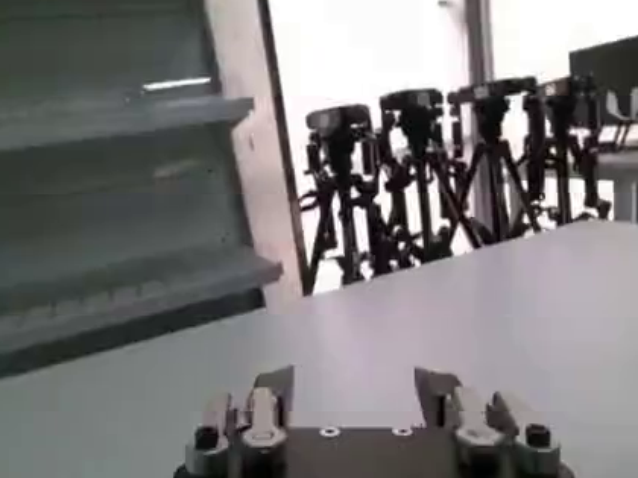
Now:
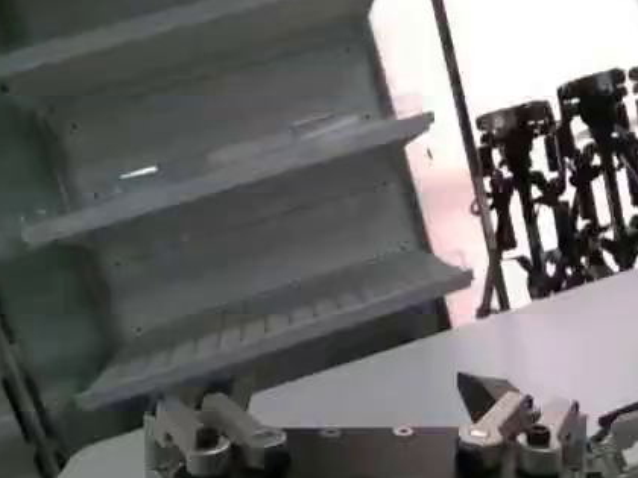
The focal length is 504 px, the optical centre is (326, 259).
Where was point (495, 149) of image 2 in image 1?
[321, 148]
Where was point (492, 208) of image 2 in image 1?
[315, 206]
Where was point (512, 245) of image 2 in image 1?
[332, 245]
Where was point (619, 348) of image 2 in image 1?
[376, 340]
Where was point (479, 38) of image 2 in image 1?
[319, 39]
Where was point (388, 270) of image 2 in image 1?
[202, 260]
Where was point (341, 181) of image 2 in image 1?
[160, 161]
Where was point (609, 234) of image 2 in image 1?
[419, 242]
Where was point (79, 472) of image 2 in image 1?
out of view
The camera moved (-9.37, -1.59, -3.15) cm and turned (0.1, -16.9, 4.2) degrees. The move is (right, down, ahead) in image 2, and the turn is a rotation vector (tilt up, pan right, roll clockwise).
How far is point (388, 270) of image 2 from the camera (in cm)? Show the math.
Same point in image 1: (202, 260)
Lens distortion: small
Corrected for the turn = (202, 260) rotated by (-0.1, 16.9, -4.2) degrees = (353, 264)
Disparity in x = 353 - 388 = -35 px
Pixels from centre = 353 - 326 = 27 px
Depth = (focal length · move right - pixels from centre · move ahead) / disparity = (504 · (-9.37) - 27 · (-3.15)) / (-35) = (-4722.48 - (-85.05)) / (-35) = -4637.43 / (-35) = 132.5 cm
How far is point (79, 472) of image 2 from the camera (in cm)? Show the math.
Same point in image 1: out of view, so can't triangulate
Estimated depth ≈ 58.0 cm
